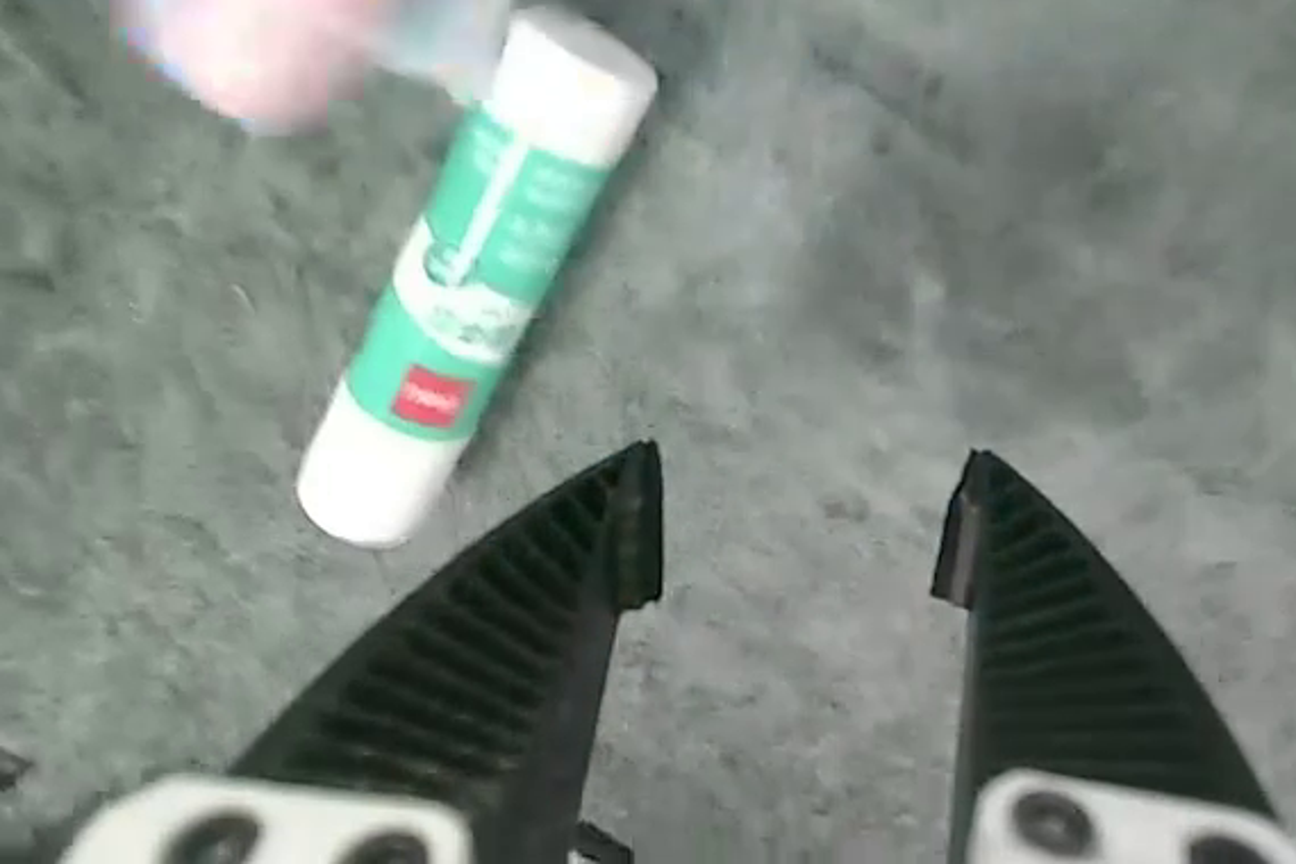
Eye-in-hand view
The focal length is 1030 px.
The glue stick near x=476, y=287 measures 0.8 inches across.
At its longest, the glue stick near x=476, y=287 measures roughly 3.3 inches.
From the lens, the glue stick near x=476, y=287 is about 5.4 inches away.
